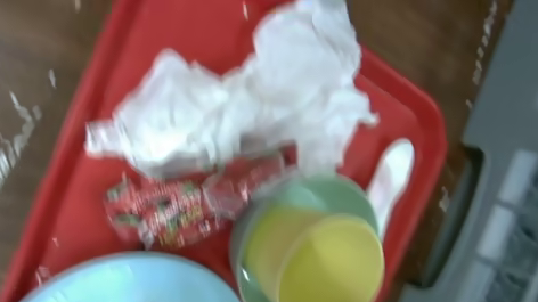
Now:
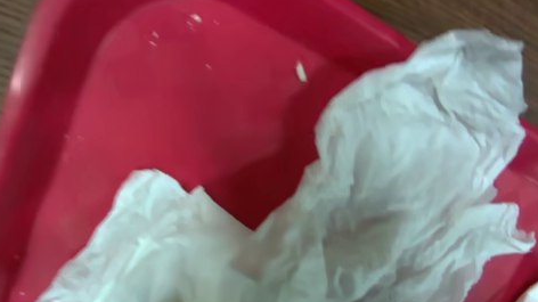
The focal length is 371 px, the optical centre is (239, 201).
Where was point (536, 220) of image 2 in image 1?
[380, 107]
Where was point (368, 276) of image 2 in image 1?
[282, 111]
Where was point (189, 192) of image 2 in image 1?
[189, 68]
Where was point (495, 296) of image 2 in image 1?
[366, 158]
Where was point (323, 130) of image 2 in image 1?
[254, 37]
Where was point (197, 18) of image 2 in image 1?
out of view
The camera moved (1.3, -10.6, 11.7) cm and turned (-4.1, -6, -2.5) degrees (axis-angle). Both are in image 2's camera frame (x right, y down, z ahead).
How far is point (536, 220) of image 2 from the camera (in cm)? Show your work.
In image 1: (380, 107)
Lens distortion: small
With the camera's turn undone = (380, 107) rotated by (4.1, 6, 2.5) degrees = (435, 80)
Parallax in y = 80 - 220 = -140 px
Pixels from centre = 80 - 201 = -121 px
Depth = (focal length * move down - pixels from centre * move ahead) / parallax = (371 * (-10.6) - (-121) * 11.7) / (-140) = (-3932.6 - (-1415.7)) / (-140) = -2516.9 / (-140) = 18.0 cm
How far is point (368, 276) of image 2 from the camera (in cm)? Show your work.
In image 1: (282, 111)
Lens distortion: small
With the camera's turn undone = (282, 111) rotated by (4.1, 6, 2.5) degrees = (328, 83)
Parallax in y = 83 - 276 = -193 px
Pixels from centre = 83 - 201 = -118 px
Depth = (focal length * move down - pixels from centre * move ahead) / parallax = (371 * (-10.6) - (-118) * 11.7) / (-193) = (-3932.6 - (-1380.6)) / (-193) = -2552 / (-193) = 13.2 cm
